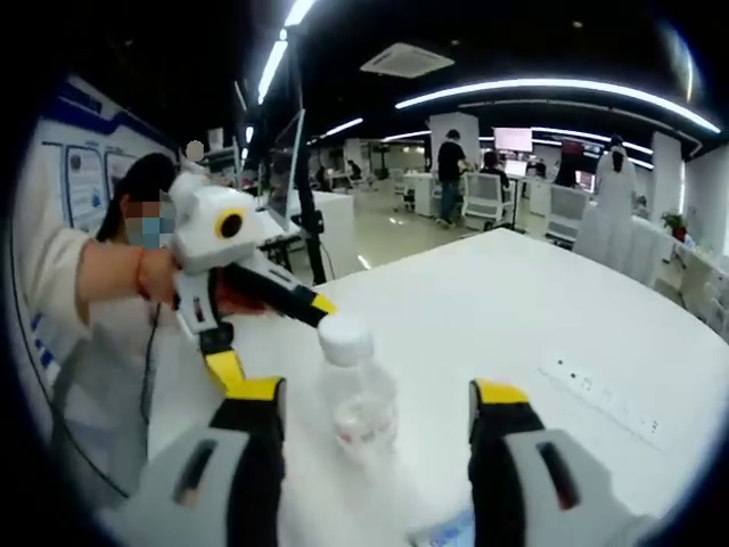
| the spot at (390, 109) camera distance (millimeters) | 4638 |
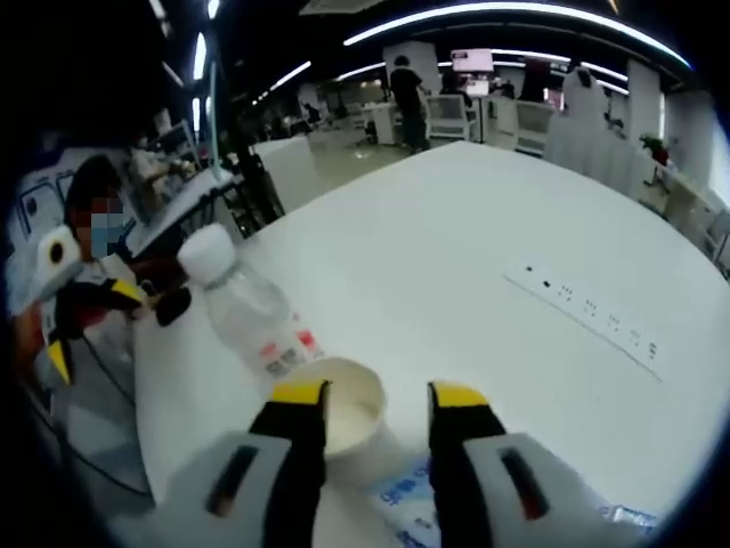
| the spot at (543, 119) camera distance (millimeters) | 1311 |
